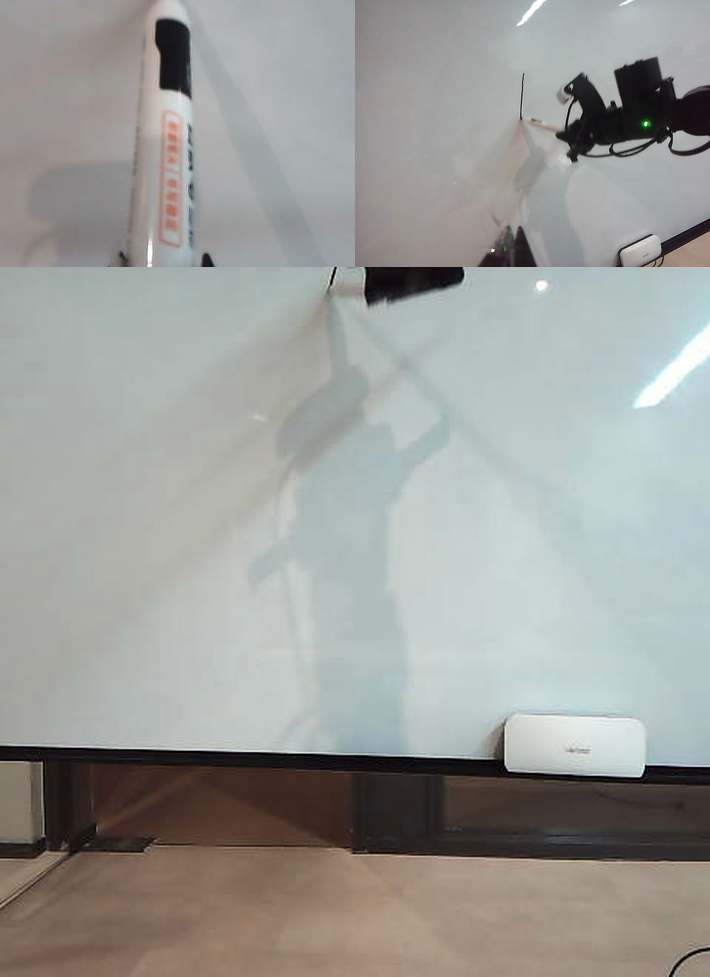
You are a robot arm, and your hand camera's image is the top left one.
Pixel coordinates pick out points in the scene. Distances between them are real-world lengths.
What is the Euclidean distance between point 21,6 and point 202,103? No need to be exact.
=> Around 9 cm, point to point.
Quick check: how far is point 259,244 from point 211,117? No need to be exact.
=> They're about 6 cm apart.
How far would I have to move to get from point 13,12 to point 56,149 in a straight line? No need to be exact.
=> The distance is about 6 cm.
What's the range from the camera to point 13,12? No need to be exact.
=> 19 cm.
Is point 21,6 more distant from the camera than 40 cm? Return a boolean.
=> False
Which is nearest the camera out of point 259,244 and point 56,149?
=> Point 259,244 is in front.
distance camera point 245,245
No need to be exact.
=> The depth is 19 cm.
